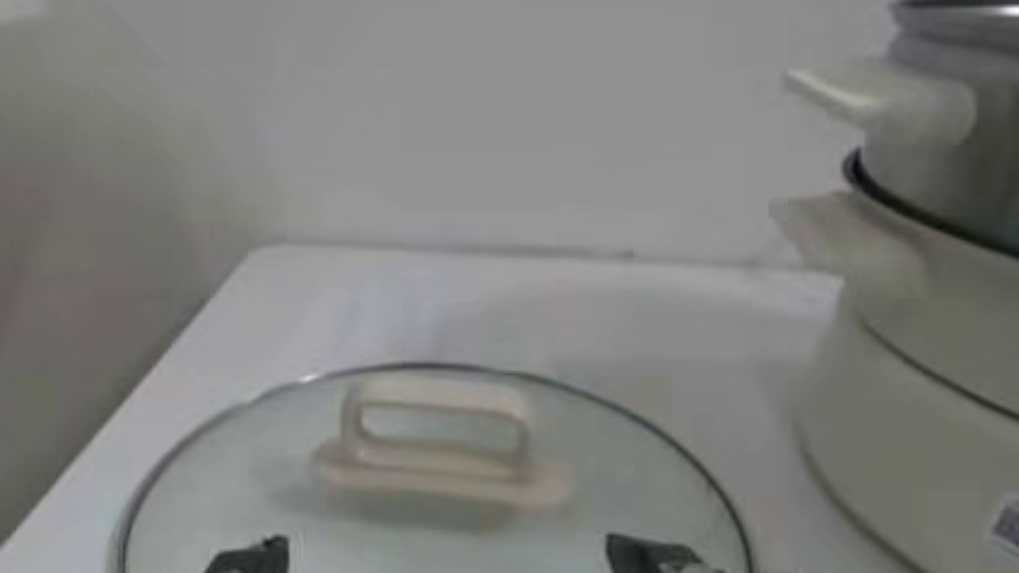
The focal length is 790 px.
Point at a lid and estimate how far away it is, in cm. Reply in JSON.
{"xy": [446, 480], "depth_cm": 35.1}
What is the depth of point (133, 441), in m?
0.43
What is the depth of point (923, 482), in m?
0.32
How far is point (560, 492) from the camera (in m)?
0.34
